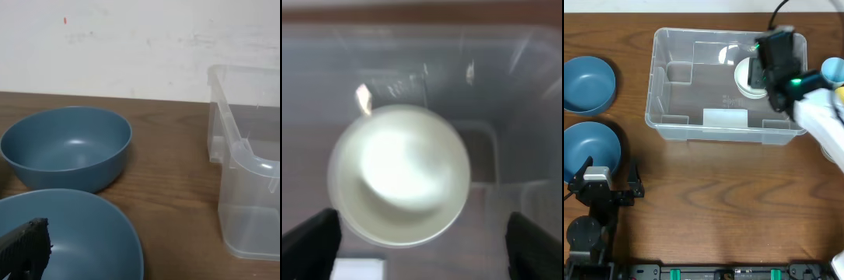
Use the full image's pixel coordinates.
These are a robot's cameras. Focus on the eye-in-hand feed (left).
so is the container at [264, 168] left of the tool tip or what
nope
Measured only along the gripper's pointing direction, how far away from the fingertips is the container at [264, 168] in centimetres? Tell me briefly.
Looking down the gripper's axis, the fingertips are behind the container at [264, 168] by 9.0 cm.
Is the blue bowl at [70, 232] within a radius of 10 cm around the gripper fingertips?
nope
